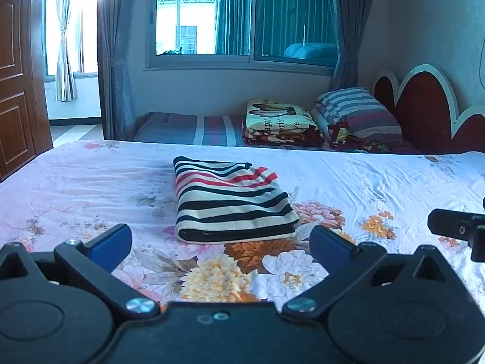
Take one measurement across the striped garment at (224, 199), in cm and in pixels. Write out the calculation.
Real size: about 19.5 cm
Opposite edges: (177, 200), (289, 198)
Apparent size = sqrt((289 - 177)^2 + (200 - 198)^2) = 112 px
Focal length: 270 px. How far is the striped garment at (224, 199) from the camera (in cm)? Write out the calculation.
Depth = focal length * real size / apparent size = 270 * 19.5 / 112 = 47.0 cm
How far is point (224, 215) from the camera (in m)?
0.44
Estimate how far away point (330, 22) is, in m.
2.08
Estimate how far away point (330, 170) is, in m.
0.69
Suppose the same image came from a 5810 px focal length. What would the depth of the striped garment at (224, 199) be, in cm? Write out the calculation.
Depth = focal length * real size / apparent size = 5810 * 19.5 / 112 = 1011.6 cm
